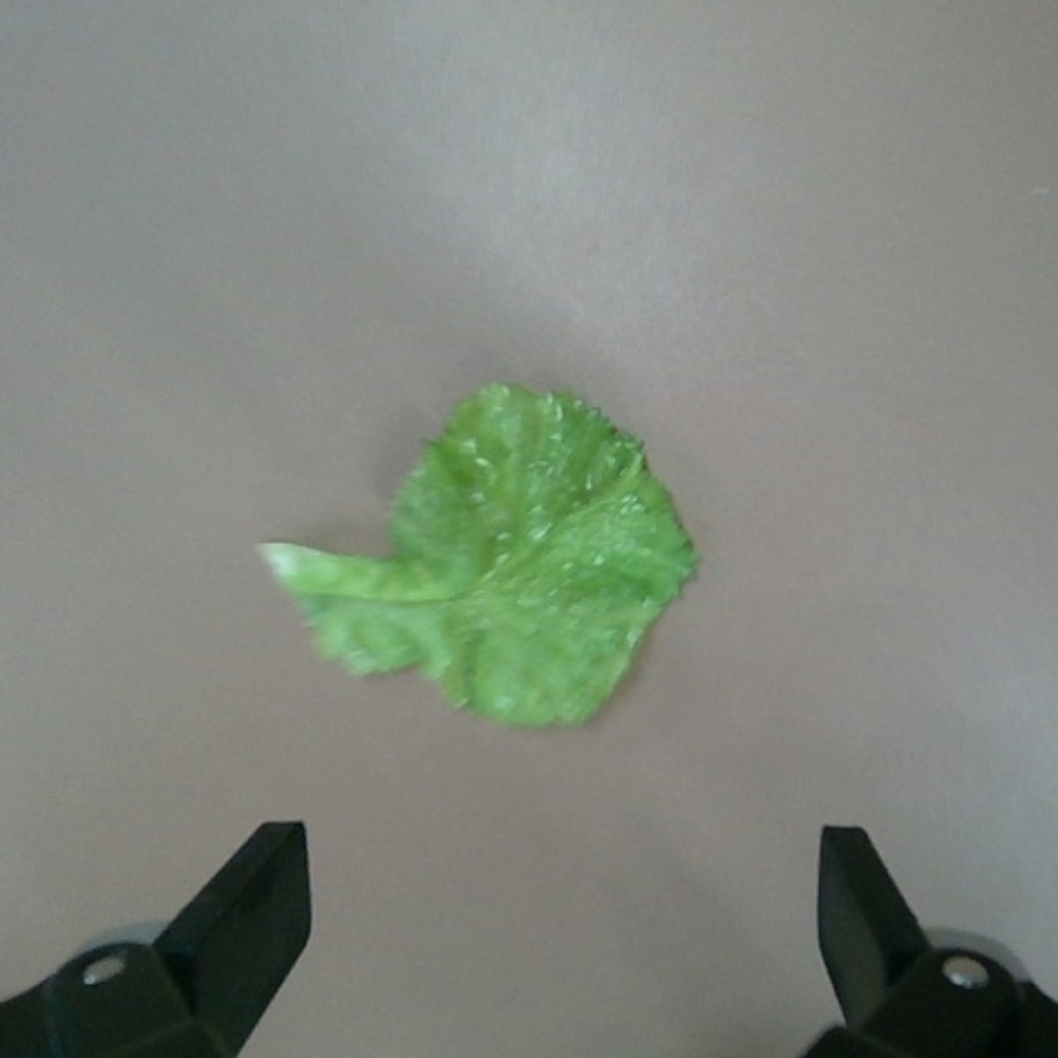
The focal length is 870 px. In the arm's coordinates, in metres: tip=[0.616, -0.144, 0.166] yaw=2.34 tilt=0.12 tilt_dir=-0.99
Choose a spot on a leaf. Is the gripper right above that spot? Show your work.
Leaf: at (544, 549)
Going straight down, the gripper lands at: (643, 680)
Error right in the picture ≈ -0.033 m
Error up in the picture ≈ 0.052 m
Picture right, in the arm's axes = (cos(yaw), sin(yaw)) = (cos(2.34), sin(2.34)) = (-0.696, 0.718)
Picture up, in the arm's axes = (-sin(yaw), cos(yaw)) = (-0.718, -0.696)
Move = error right * picture right + error up * picture up = -0.033 * (-0.696, 0.718) + 0.052 * (-0.718, -0.696) = (-0.014, -0.060) m
New position = tip + move = (0.616, -0.144) + (-0.014, -0.060) = (0.602, -0.204) m
Distance to move = sqrt((-0.014)^2 + (-0.060)^2) = 0.062 m
Lined up (within 0.02 m)? 0.062 >= 0.02, so no
